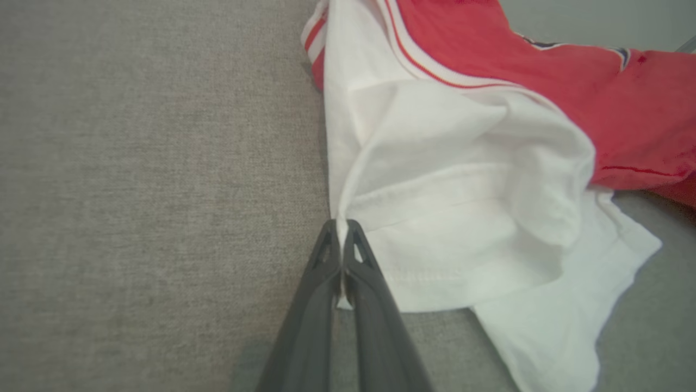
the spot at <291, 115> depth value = 5.2 inches
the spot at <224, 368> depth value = 3.3 inches
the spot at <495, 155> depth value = 4.7 inches
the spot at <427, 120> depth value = 4.0 inches
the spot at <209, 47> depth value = 5.5 inches
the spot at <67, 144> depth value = 3.9 inches
